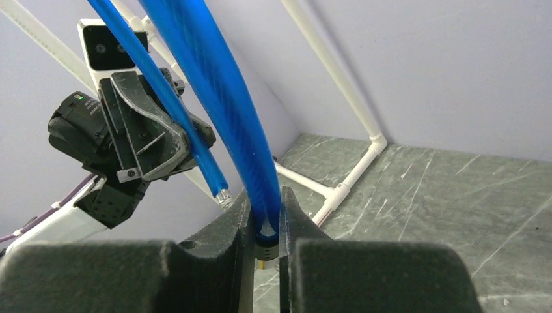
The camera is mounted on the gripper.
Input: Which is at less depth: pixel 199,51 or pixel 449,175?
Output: Pixel 199,51 is nearer.
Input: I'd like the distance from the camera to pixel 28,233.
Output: Depth: 0.410 m.
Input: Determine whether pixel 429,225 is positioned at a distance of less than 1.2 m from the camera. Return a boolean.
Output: true
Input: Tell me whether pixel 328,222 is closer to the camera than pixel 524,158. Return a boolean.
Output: false
